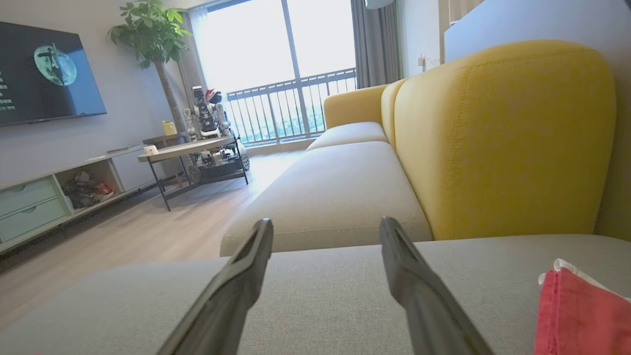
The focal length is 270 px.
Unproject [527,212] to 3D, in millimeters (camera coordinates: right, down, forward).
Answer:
(407, 68, 501)

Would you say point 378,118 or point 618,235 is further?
point 378,118

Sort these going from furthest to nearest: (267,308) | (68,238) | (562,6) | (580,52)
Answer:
(68,238)
(562,6)
(580,52)
(267,308)

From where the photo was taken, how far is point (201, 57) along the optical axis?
3871 millimetres

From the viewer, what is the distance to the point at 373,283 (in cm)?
36.9

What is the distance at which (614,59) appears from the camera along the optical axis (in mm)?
432

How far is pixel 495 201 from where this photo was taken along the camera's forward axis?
0.513 meters

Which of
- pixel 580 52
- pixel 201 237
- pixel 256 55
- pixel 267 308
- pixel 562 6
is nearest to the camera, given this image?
pixel 267 308

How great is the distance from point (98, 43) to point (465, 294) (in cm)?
374.6

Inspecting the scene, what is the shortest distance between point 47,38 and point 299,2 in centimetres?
270.2

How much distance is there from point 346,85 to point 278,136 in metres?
1.228

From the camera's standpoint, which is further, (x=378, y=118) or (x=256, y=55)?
(x=256, y=55)

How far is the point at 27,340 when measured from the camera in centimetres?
39.4

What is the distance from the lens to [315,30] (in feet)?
11.806

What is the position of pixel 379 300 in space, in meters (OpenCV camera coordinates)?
(0.081, 0.156, 0.335)

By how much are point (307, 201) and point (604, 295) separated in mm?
653

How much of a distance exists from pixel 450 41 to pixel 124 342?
68.54 inches

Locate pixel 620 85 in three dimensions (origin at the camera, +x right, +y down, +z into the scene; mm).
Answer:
(522, -157, 425)

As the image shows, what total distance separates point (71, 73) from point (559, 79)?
11.068 feet

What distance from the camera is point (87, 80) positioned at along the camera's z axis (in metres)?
2.531

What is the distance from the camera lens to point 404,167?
1.057 m

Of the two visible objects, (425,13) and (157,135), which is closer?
(425,13)

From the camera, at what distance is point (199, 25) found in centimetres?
378.8
